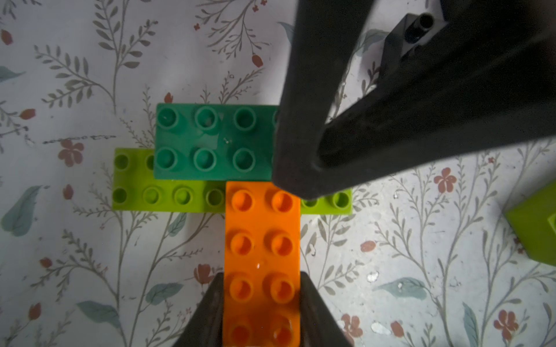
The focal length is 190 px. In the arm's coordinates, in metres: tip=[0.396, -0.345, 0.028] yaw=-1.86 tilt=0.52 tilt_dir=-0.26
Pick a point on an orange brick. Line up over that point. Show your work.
Orange brick: pixel (261, 240)
Spot straight below the gripper: (264, 281)
Offset right in the image: about -0.001 m
Offset up in the image: about 0.024 m
Image right, in the arm's axes = (cos(yaw), sin(yaw)) = (cos(-1.86), sin(-1.86)) = (-0.285, -0.958)
Image up, in the arm's axes = (-sin(yaw), cos(yaw)) = (0.958, -0.285)
Move = offset right * image right + offset up * image up = -0.001 * (-0.285, -0.958) + 0.024 * (0.958, -0.285) = (0.023, -0.006) m
Target = tip + move = (0.396, -0.345) + (0.023, -0.006) = (0.419, -0.351) m
Distance to move = sqrt(0.023^2 + (-0.006)^2) = 0.024 m
Lined up already (within 0.02 m)? 0.024 >= 0.02, so no
